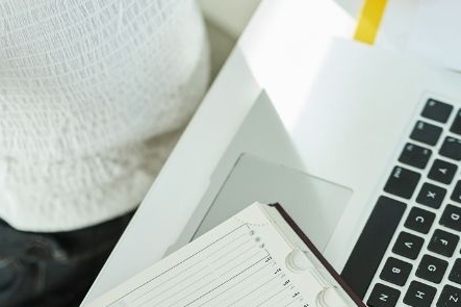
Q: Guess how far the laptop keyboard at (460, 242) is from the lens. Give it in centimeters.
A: 83.2
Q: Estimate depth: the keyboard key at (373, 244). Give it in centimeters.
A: 83.5
